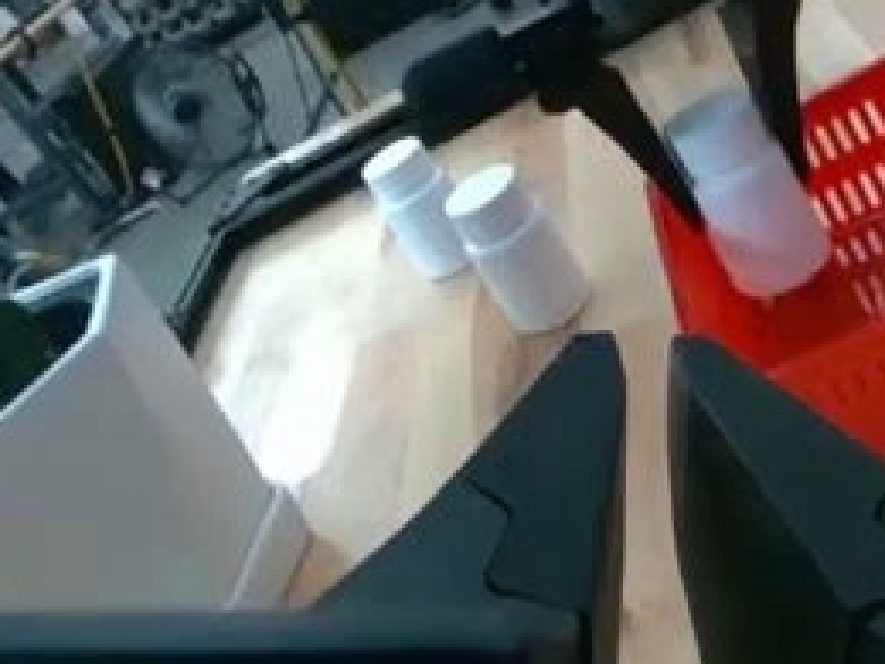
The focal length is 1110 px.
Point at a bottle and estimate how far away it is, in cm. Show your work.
Pixel: (740, 199)
Edge pixels: (702, 101), (795, 286)
Apparent span = sqrt((795 - 702)**2 + (286 - 101)**2) = 207 px
Actual span ~ 7.8 cm
Depth = focal length * actual span / apparent span = 1110 * 7.8 / 207 = 41.8 cm
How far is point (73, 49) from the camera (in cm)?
377.7
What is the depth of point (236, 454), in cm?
44.8
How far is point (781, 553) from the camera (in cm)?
6.9
